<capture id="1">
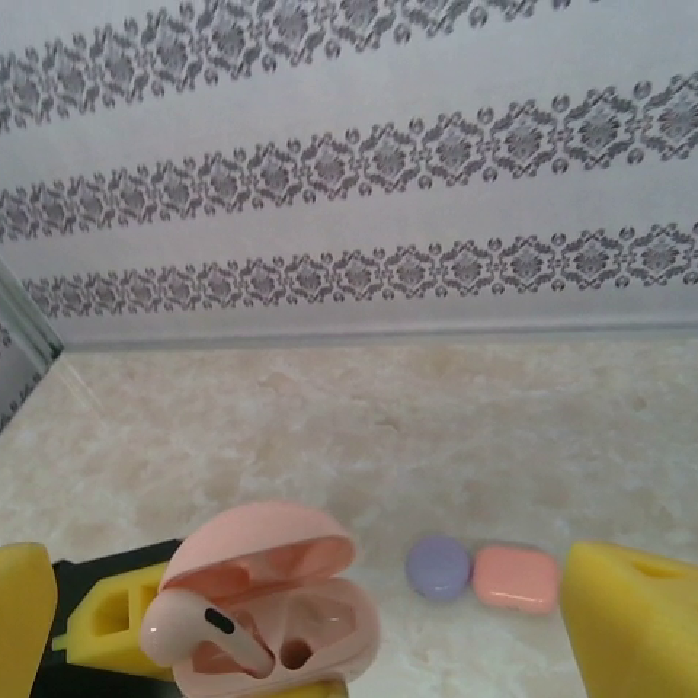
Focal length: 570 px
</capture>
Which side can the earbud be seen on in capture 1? Left
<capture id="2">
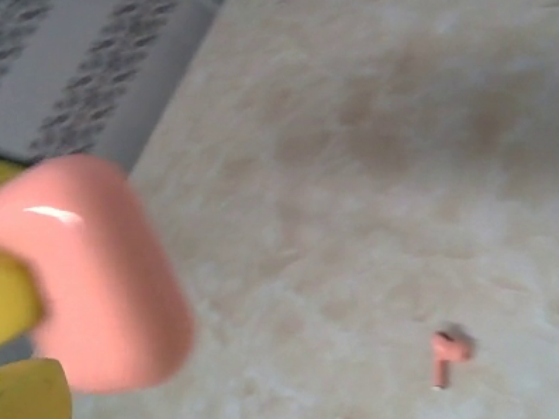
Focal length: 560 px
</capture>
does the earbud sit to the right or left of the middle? Right
